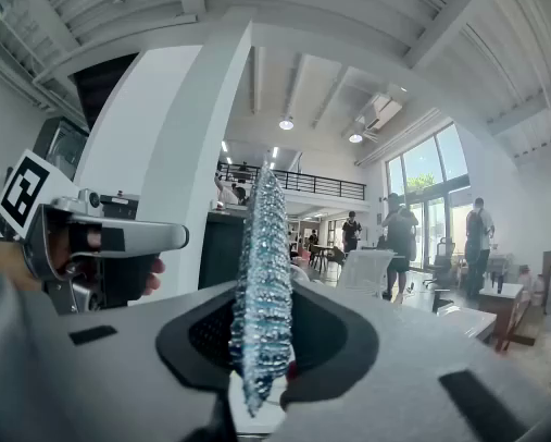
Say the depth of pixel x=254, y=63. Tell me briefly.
Close to 3.77 m.
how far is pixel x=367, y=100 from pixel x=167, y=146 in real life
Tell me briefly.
Just about 6.61 m.
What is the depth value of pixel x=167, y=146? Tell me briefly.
Maybe 0.51 m.
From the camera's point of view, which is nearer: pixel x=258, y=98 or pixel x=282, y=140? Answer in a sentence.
I'd say pixel x=258, y=98.
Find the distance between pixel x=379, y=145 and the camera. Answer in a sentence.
I'd say 5.43 m.
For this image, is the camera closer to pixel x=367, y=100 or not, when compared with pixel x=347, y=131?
Yes
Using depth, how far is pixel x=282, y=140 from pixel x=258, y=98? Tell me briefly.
~2.00 m
